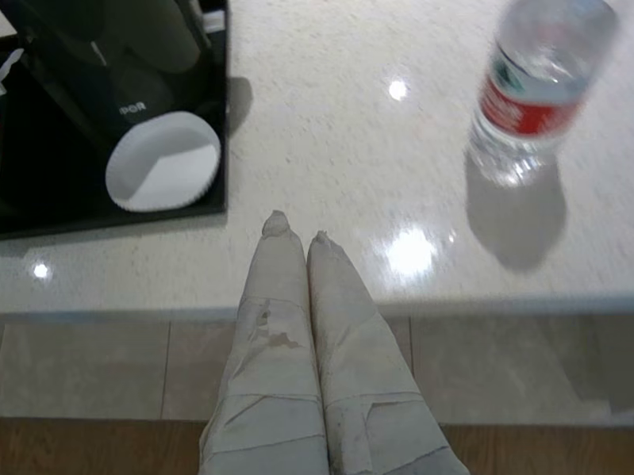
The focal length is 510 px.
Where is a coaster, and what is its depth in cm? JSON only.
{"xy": [163, 161], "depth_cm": 44.9}
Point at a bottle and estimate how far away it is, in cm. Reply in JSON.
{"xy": [532, 88], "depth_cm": 28.6}
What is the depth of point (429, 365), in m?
1.196
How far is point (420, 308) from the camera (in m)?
0.375
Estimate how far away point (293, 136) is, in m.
0.440
